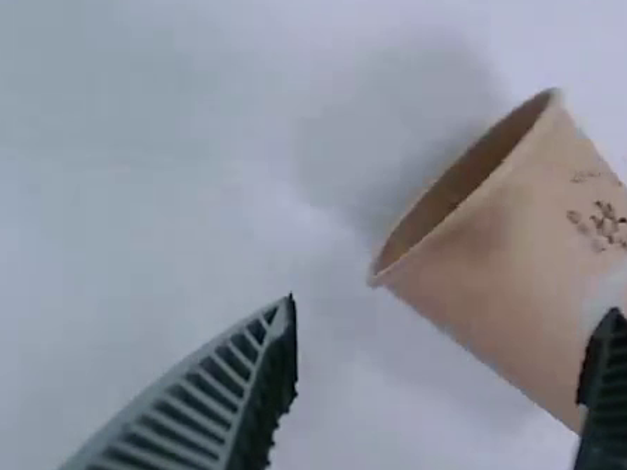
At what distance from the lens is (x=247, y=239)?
24.6 centimetres

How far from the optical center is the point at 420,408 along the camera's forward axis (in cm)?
23.7

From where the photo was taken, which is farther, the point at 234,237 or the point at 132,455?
the point at 234,237

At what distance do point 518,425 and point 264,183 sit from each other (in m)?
0.128

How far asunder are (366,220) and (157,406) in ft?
0.471

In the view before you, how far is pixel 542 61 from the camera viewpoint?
0.210 metres

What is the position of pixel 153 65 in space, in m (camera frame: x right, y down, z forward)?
(-0.062, -0.066, 0.248)

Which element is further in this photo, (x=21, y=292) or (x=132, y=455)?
(x=21, y=292)

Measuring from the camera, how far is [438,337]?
0.759ft

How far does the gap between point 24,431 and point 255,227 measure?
14.2cm

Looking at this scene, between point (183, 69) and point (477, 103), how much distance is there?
0.113 metres

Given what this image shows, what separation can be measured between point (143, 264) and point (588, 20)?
0.616 ft

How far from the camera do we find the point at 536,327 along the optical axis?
15.5cm

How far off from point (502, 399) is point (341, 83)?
12.8cm

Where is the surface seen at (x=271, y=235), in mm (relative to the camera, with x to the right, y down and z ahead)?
(-16, 0, 243)

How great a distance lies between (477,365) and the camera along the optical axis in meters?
0.229

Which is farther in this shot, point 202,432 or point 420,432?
point 420,432

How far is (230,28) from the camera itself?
0.780ft

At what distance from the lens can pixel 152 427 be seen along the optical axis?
97mm

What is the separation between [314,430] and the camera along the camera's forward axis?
0.817 ft

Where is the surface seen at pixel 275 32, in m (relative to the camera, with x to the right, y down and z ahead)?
(-0.014, -0.075, 0.233)
